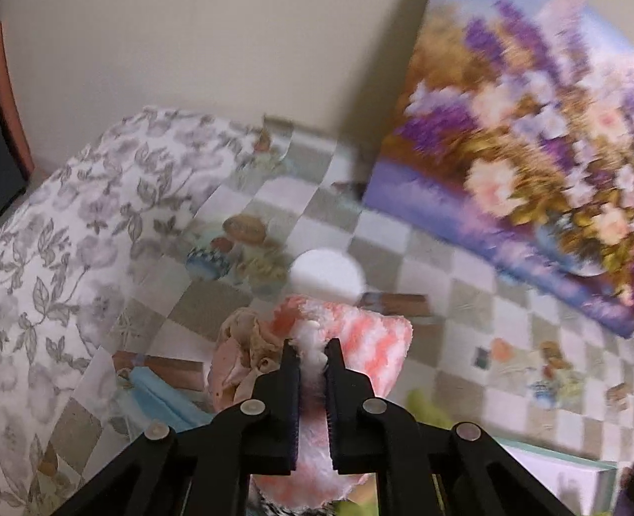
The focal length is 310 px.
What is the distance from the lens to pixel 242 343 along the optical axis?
13.2 cm

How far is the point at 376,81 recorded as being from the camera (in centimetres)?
38.5

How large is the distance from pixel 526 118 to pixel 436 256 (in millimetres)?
211

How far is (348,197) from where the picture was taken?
0.41m

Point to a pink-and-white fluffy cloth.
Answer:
[358,340]

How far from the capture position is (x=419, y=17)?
290 mm

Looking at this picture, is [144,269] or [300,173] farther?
[300,173]

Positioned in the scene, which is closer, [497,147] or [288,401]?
[288,401]

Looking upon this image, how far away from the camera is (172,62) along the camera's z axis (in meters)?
0.44

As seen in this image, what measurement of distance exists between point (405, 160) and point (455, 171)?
0.06 m

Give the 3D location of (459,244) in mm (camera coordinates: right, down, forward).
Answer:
(191, -20, 380)

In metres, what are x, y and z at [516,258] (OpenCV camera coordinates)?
(0.277, -0.002, 0.359)

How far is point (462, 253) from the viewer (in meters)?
0.38

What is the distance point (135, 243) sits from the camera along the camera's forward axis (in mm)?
311

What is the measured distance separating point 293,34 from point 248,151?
0.645 ft

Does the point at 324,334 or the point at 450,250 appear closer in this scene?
the point at 324,334

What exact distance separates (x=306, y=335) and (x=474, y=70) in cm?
33.5

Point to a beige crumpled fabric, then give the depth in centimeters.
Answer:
[238, 351], 13.1 centimeters

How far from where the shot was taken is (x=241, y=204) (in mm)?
369
